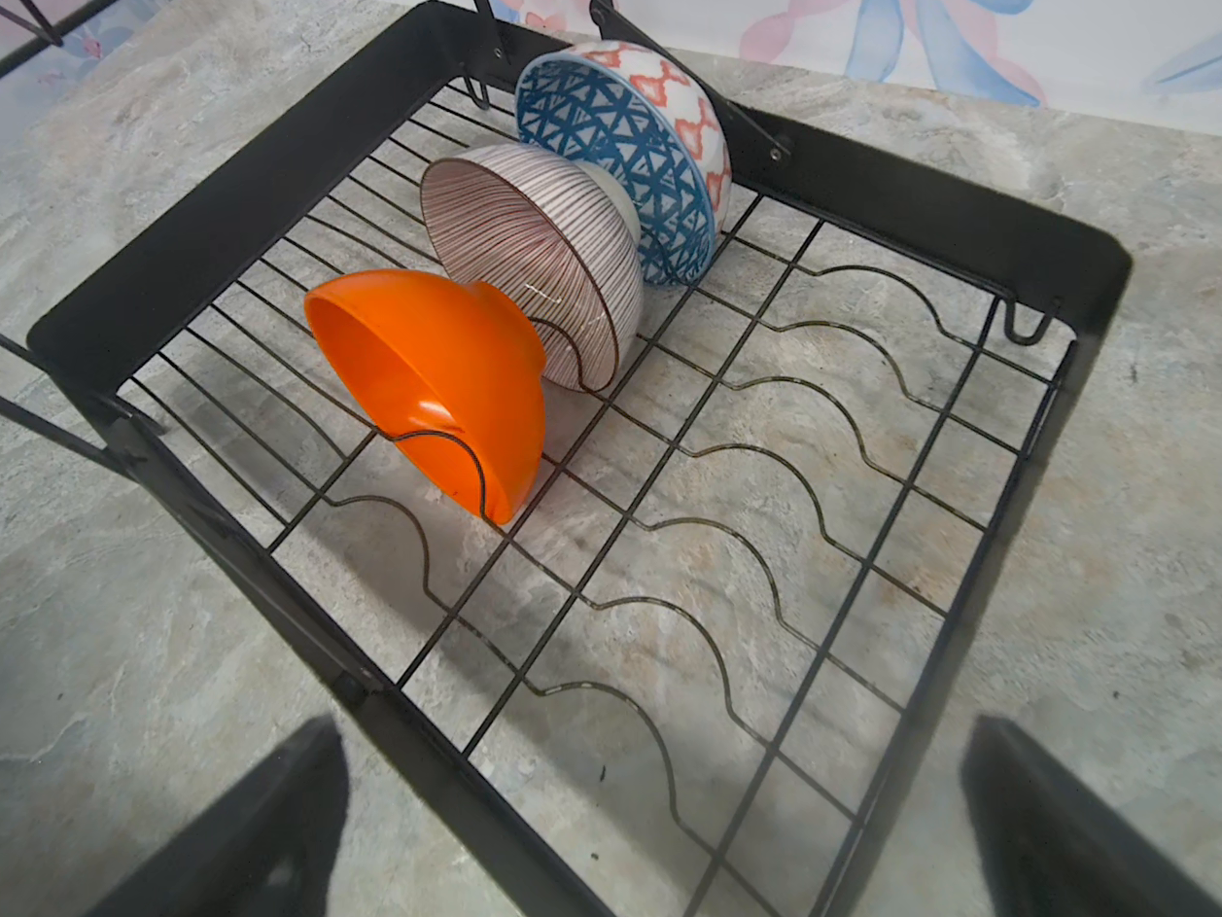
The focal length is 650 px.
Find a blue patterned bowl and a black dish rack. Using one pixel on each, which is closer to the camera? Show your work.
Blue patterned bowl: pixel (606, 102), depth ≈ 27.2 cm
Black dish rack: pixel (897, 309), depth ≈ 31.6 cm
Compare the depths: 27.2 < 31.6
Closer to the camera: blue patterned bowl
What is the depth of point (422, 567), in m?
0.30
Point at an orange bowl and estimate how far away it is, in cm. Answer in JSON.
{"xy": [431, 345], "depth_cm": 21.8}
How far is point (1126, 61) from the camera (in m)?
0.35
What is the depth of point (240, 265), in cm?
37.6
